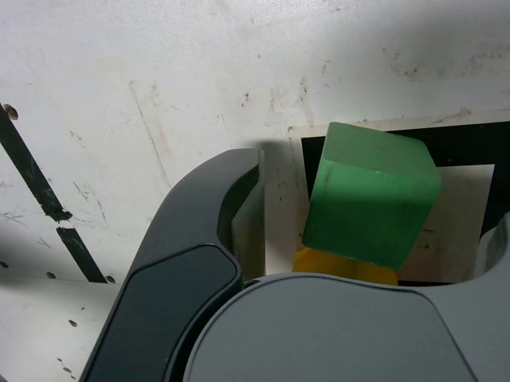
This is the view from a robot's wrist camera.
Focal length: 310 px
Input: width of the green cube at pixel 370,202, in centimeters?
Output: 3.8 cm.
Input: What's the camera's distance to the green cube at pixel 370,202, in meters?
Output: 0.103 m.
